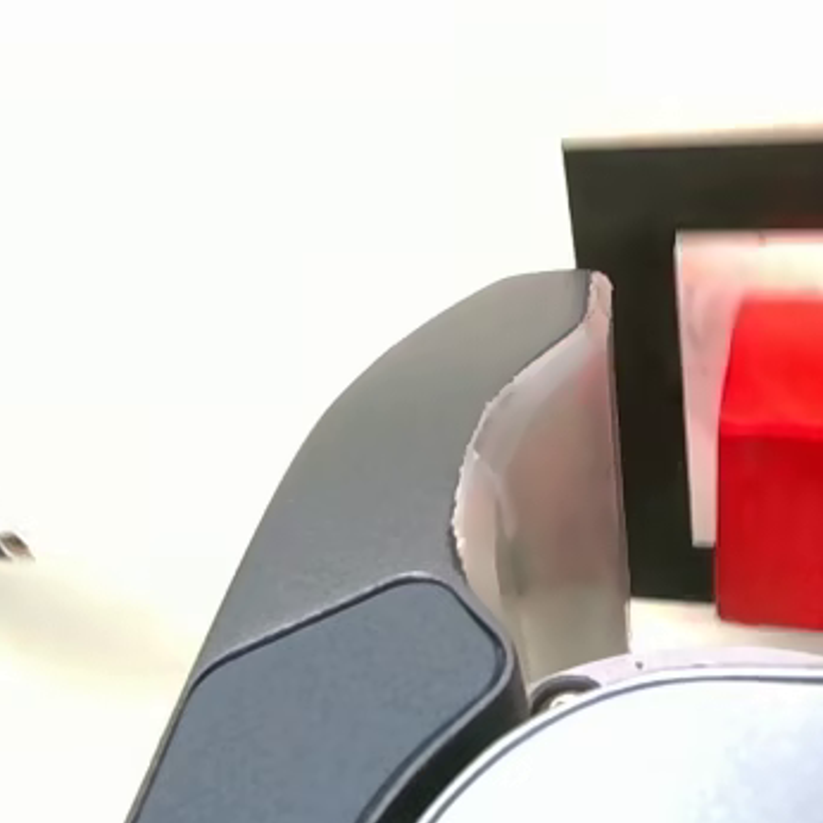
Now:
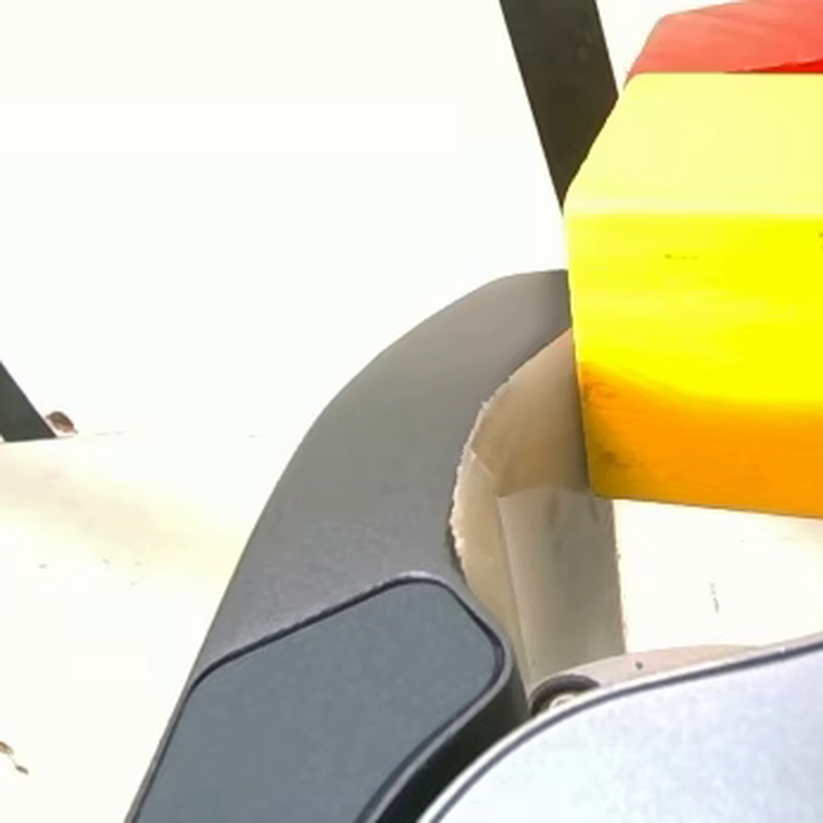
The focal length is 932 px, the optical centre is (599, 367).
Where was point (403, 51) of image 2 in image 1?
[462, 274]
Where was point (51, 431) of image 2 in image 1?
[0, 551]
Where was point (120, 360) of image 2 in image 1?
[93, 498]
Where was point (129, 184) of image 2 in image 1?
[137, 341]
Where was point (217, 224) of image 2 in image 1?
[227, 394]
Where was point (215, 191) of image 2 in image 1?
[230, 364]
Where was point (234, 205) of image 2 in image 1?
[249, 381]
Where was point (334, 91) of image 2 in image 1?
[380, 297]
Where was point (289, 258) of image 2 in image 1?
[299, 438]
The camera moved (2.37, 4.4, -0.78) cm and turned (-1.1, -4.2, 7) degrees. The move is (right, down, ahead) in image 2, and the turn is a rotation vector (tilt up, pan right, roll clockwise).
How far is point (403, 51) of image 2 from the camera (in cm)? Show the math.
Same point in image 1: (462, 274)
Lens distortion: small
With the camera's turn undone = (462, 274) rotated by (1.1, 4.2, -7) degrees = (520, 270)
Parallax in y = 270 − 51 = 219 px
Pixels from centre = 270 − 367 = -97 px
Depth = (focal length × move down − pixels from centre × move ahead) / parallax = (932 × 4.4 − (-97) × (-0.78)) / 219 = (4100.8 − 75.66) / 219 = 4025.14 / 219 = 18.4 cm
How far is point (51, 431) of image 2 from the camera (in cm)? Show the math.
Same point in image 1: (0, 551)
Lens distortion: small
With the camera's turn undone = (0, 551) rotated by (1.1, 4.2, -7) degrees = (119, 589)
Parallax in y = 589 − 431 = 158 px
Pixels from centre = 589 − 367 = 222 px
Depth = (focal length × move down − pixels from centre × move ahead) / parallax = (932 × 4.4 − 222 × (-0.78)) / 158 = (4100.8 − (-173.16)) / 158 = 4273.96 / 158 = 27.1 cm
